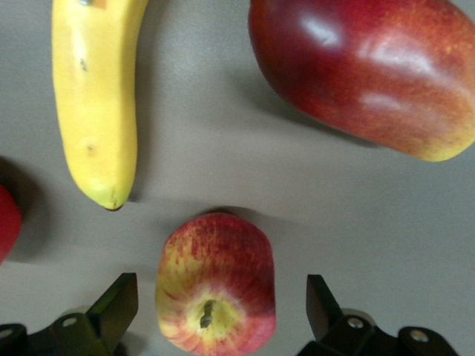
Q: If you faced the camera, which of your ears, left or right, would be farther from the banana? Return JSON.
A: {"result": "left"}
Q: From the camera's view, if the gripper moved a little rightward, would the space between it and the banana get smaller or larger? Return JSON.
A: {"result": "larger"}
Q: If you rotated this photo by 180 degrees, would the apple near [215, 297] be the higher of the two, compared with the banana? Return JSON.
A: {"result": "yes"}
